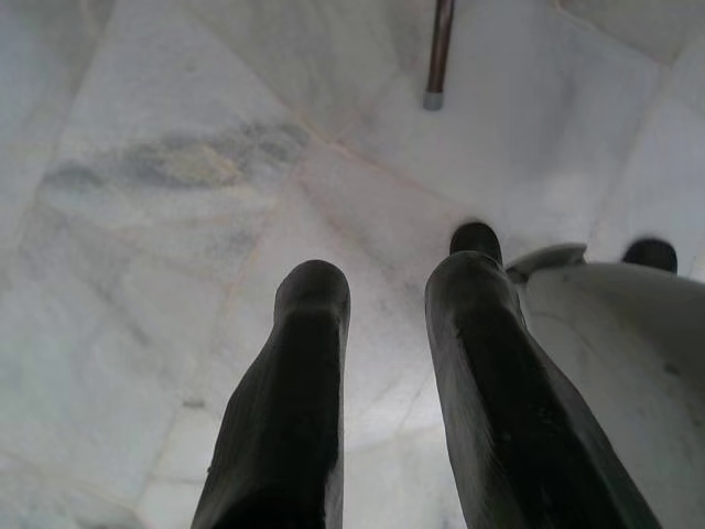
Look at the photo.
the point at <335, 136> depth from viewpoint	60.9 centimetres.
the point at <17, 153> range from camera	65.4 centimetres.
the point at <137, 43>–the point at <17, 153> distance	24.2 centimetres.
est. distance the point at <609, 256> to the point at <335, 136>	39.5 centimetres.
lens-to-point at <609, 256> distance	58.3 centimetres.
viewer distance to the point at <138, 485>	66.1 centimetres.
range the point at <375, 46> to the point at <156, 41>	30.3 centimetres.
